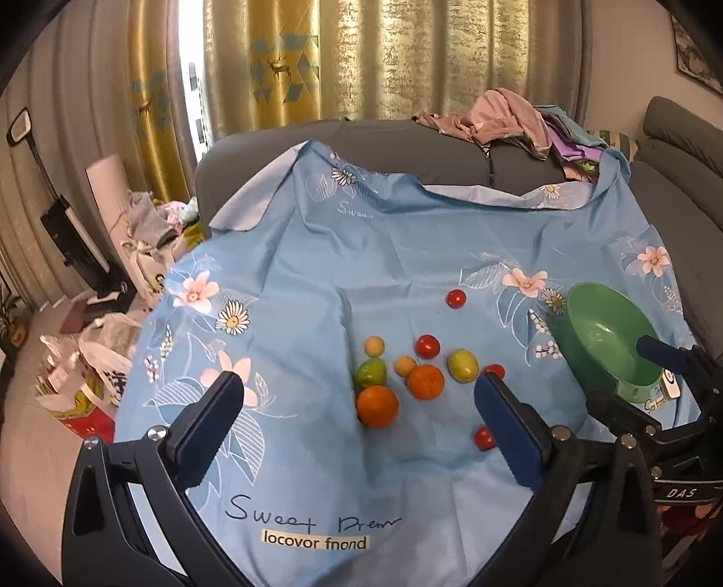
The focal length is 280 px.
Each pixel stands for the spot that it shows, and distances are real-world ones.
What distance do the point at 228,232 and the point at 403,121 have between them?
54.4cm

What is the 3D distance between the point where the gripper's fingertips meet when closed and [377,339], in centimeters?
21.8

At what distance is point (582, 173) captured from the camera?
0.597m

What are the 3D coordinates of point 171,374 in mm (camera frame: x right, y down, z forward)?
(-265, 109, 305)

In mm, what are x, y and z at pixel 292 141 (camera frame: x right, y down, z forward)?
(-162, -354, 555)

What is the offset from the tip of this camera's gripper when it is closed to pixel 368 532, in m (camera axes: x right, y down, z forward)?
(0.006, 0.179, 0.051)

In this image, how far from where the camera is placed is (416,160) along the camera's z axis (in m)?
0.603

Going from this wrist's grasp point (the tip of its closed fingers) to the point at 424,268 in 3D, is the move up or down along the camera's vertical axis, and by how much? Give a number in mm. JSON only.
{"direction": "up", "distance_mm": 78}

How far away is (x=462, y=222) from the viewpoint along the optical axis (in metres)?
0.601

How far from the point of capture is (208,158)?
55.2 centimetres

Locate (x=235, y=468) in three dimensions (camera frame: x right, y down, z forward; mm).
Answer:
(-135, 183, 229)

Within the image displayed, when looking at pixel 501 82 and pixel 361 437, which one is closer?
pixel 361 437

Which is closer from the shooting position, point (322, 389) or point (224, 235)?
point (322, 389)

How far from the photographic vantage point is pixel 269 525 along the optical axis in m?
0.187

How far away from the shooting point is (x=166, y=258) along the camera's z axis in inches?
21.09

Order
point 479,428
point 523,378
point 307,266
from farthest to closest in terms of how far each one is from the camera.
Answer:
point 307,266, point 523,378, point 479,428

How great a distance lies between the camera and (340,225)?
22.68 inches

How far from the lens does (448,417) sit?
28.3 centimetres

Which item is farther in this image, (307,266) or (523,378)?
(307,266)

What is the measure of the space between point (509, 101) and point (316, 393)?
0.841m

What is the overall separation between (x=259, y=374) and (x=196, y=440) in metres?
0.265

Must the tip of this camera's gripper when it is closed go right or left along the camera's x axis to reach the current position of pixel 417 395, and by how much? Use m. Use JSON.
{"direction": "right", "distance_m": 0.061}

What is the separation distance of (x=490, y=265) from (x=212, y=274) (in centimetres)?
48.1

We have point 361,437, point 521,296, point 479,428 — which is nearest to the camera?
point 361,437

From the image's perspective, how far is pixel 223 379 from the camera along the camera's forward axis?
3.71 inches

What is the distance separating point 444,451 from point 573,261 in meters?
0.533
